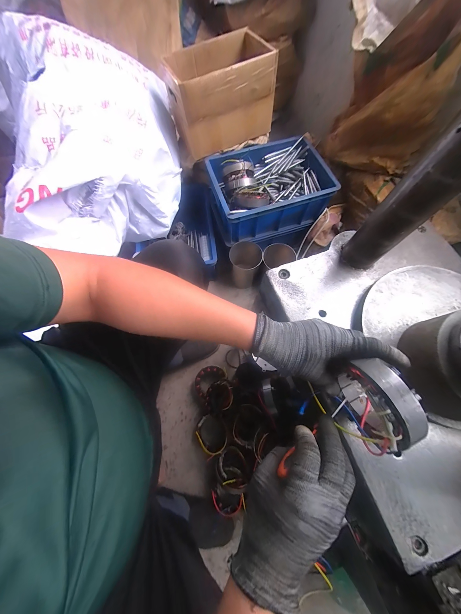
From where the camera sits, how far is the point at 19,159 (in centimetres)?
54.2

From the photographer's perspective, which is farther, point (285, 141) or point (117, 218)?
point (285, 141)

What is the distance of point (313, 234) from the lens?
0.814 metres

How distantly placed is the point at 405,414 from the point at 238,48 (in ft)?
3.661

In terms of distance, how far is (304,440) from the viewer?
0.230 metres

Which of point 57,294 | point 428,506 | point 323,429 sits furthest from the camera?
point 428,506

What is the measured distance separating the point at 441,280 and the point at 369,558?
0.552 meters

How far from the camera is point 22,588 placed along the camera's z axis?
15.6cm

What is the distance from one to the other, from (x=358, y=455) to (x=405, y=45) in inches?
40.50

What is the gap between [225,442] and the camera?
639 mm

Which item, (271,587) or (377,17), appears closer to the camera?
(271,587)

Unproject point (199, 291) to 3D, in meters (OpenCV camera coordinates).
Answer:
(-0.045, -0.023, 0.301)

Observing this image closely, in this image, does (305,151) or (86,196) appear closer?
(86,196)

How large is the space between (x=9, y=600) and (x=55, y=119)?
35.54 inches

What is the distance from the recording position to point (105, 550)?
23.3cm

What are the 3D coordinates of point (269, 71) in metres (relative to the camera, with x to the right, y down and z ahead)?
(0.119, -0.717, 0.623)

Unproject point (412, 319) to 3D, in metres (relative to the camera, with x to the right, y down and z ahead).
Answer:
(0.308, 0.021, 0.347)

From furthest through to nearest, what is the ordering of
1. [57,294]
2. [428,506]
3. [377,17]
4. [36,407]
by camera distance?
[377,17], [428,506], [57,294], [36,407]

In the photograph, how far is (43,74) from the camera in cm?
53.8

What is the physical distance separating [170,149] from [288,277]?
730 millimetres

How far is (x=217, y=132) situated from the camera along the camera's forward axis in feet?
2.340

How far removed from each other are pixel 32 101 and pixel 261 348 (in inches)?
34.00

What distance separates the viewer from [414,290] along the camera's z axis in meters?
0.366
